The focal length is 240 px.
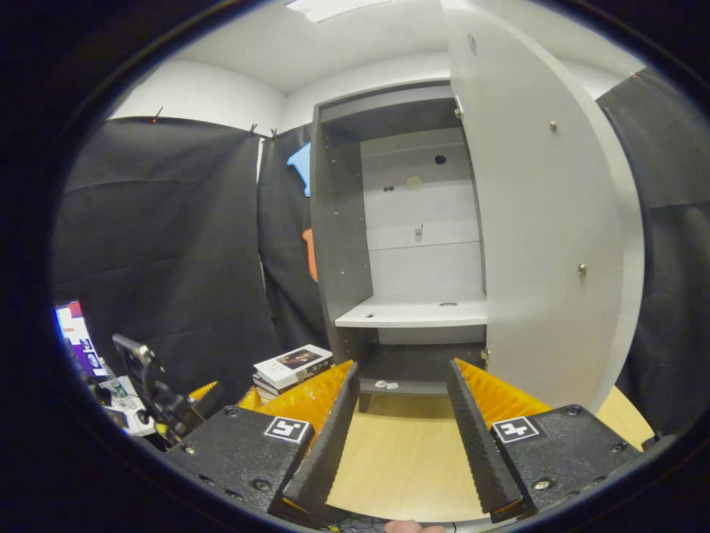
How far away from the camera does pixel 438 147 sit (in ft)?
2.16

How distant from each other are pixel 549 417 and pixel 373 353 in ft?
2.32

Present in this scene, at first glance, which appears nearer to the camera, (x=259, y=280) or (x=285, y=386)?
(x=285, y=386)

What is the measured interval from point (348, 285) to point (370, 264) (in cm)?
16.0

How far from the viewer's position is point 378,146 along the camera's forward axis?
0.74m

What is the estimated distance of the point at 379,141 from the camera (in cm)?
73.9

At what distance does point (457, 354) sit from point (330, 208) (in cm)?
58.9

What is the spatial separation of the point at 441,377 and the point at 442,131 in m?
0.85

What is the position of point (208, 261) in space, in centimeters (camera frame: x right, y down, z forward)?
(-71.9, -3.0, 100.1)

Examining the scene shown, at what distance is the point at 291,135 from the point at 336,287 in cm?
128.4

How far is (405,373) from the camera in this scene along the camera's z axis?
0.56 meters

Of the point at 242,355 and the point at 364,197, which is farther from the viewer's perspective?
the point at 242,355

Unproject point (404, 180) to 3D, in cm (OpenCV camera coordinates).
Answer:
(15.1, -31.6, 71.6)

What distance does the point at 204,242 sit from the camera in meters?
1.01

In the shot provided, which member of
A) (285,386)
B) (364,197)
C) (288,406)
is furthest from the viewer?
(364,197)

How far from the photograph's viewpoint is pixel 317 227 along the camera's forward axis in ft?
1.83

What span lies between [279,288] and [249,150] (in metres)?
0.90

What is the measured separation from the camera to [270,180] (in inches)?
49.00

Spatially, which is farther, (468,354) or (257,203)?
(257,203)

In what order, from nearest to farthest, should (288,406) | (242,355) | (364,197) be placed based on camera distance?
1. (288,406)
2. (364,197)
3. (242,355)

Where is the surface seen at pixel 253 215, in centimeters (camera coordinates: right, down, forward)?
(-54.2, -29.5, 114.4)

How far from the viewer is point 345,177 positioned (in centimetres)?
67.4

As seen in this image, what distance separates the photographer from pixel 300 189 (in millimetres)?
1212
